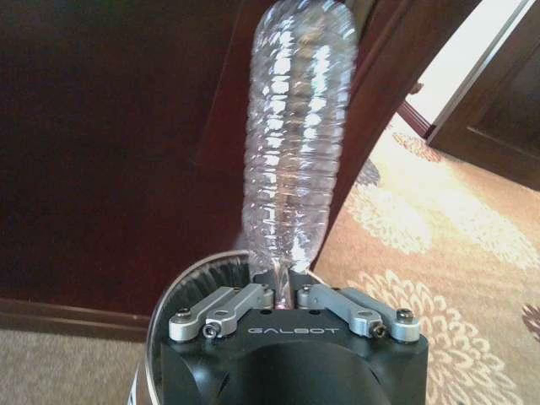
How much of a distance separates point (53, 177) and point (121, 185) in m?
0.120

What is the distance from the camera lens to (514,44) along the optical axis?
4.997ft

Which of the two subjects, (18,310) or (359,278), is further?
(359,278)

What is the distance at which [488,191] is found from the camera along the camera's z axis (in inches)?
64.72

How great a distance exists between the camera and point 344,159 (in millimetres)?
408

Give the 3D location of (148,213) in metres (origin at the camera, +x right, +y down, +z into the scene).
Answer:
(-0.228, 0.017, 0.633)

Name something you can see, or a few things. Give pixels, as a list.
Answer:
- clear ribbed plastic bottle (295,136)

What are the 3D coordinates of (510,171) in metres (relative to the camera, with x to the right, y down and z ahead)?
(1.421, -0.194, 1.904)

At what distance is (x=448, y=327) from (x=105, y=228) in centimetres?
80.4

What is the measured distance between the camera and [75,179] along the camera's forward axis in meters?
0.633

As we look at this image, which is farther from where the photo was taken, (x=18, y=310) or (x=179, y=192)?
(x=179, y=192)

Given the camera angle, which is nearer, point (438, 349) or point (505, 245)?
point (438, 349)

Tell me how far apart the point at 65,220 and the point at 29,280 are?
0.124 m

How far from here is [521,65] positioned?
1571mm

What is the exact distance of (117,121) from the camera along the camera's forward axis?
28.00 inches

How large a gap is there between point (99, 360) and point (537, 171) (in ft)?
7.705

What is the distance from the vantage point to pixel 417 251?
100.4 cm

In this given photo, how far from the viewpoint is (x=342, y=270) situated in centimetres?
82.2
